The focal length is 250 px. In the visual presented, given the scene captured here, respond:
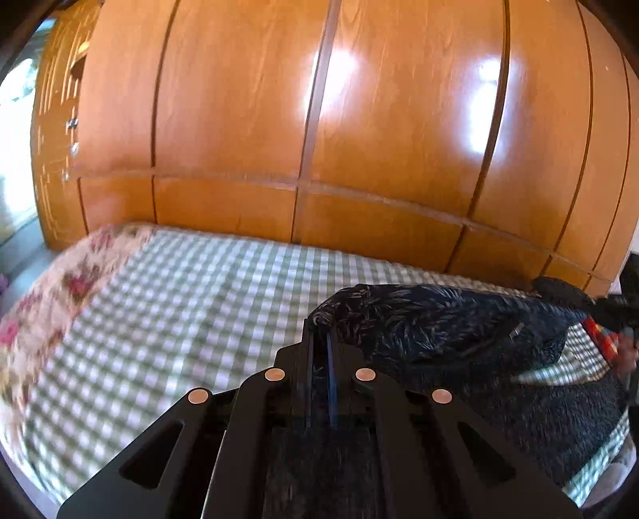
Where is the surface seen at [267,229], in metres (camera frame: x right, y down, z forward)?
(-0.117, -0.081, 0.533)

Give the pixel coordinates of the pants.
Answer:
(439, 331)

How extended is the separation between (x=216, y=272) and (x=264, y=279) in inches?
3.32

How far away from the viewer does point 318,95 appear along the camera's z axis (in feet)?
1.246

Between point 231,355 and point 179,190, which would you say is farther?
point 179,190

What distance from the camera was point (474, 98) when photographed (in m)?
0.339

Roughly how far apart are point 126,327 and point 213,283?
0.525ft

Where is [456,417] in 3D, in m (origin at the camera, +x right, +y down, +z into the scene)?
(0.038, 0.043, 0.051)

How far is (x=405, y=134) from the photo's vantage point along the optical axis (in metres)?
0.408

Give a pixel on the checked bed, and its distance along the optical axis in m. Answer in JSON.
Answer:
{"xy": [180, 311], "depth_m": 0.303}

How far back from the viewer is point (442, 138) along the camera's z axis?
1.319 feet

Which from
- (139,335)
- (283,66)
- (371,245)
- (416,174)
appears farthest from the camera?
(371,245)

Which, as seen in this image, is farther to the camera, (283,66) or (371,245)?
(371,245)

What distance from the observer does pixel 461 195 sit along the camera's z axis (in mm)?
462

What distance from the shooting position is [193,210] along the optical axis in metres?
0.509

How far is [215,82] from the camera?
358 mm

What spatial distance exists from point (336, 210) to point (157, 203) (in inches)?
17.29

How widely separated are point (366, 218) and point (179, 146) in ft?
1.477

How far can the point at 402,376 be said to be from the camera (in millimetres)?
242
